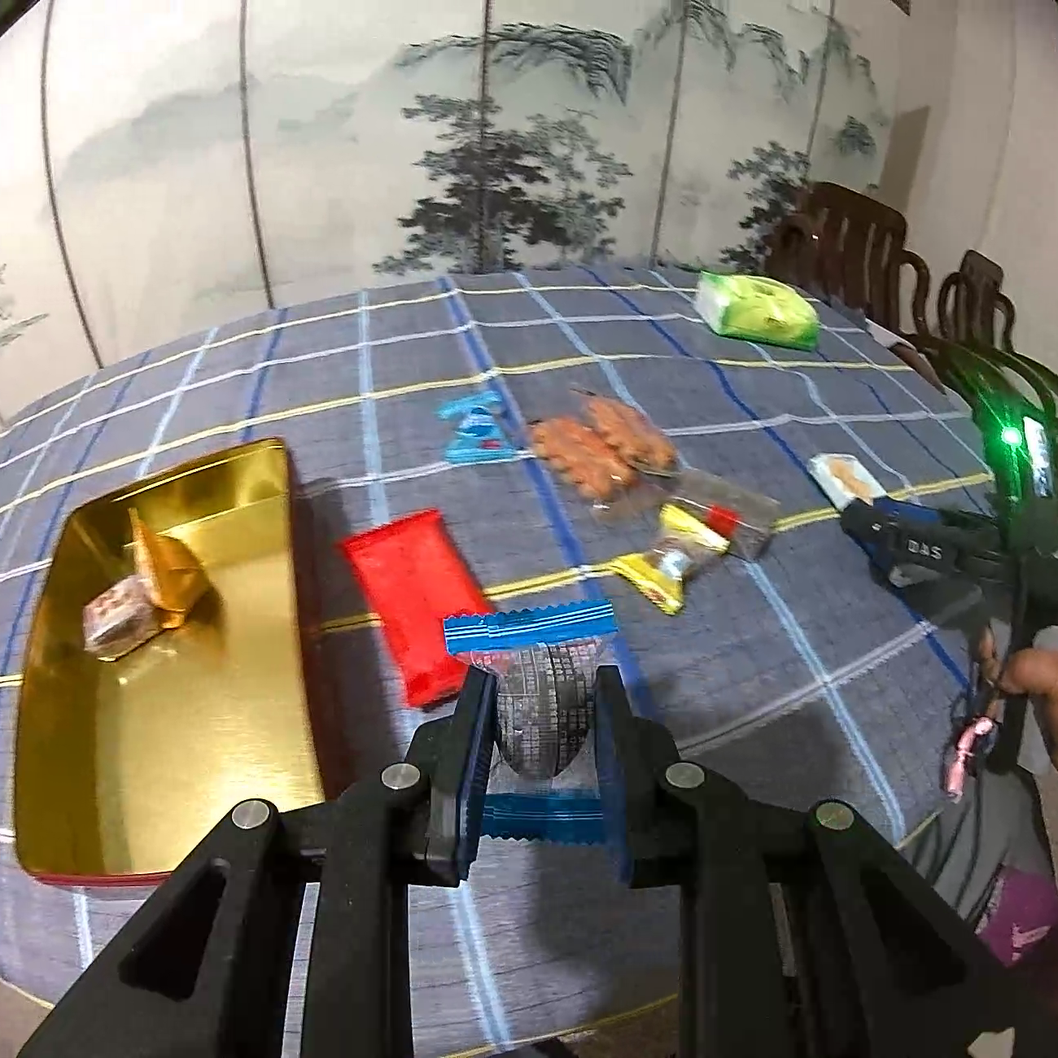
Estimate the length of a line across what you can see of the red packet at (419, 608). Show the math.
Real size ≈ 5.1 cm
Endpoints: (382, 624), (477, 584)
Size in pixels = √((477 − 382)² + (624 − 584)²) = 103 px
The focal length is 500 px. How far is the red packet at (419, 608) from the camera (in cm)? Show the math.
Depth = focal length × real size / size in pixels = 500 × 5.1 / 103 = 24.8 cm
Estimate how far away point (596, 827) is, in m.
0.102
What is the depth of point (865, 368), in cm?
51.4
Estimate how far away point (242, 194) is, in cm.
69.8
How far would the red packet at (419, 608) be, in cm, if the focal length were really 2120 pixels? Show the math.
Depth = focal length × real size / size in pixels = 2120 × 5.1 / 103 = 105.0 cm
